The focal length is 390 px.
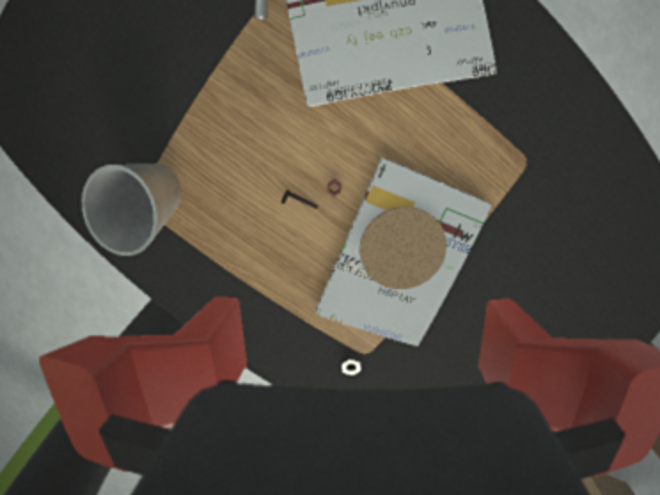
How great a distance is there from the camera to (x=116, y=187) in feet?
1.078

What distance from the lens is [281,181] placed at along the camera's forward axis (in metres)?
0.360

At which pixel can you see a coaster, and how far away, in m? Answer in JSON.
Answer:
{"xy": [403, 247], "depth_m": 0.365}

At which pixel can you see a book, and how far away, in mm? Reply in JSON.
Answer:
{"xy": [414, 304], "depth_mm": 391}

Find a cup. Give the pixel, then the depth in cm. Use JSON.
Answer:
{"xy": [128, 204], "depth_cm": 35.1}

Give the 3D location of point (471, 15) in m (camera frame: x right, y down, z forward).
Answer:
(0.110, -0.181, 0.250)

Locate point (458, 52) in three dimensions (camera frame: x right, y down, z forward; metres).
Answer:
(0.100, -0.151, 0.262)

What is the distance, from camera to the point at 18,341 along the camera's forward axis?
1394 mm

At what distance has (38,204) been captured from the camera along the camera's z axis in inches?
45.11

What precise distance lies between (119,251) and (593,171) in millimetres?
480

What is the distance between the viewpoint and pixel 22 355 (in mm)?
1426

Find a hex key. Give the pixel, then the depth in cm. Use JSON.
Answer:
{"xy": [297, 197], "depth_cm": 36.1}

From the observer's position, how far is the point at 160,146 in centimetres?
35.1

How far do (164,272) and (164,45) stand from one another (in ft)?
0.777

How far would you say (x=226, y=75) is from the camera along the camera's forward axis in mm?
325

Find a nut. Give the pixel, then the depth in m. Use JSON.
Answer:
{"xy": [350, 368], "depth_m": 0.433}

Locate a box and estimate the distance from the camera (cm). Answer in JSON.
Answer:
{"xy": [387, 20], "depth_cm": 25.5}

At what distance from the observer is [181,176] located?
1.184 ft
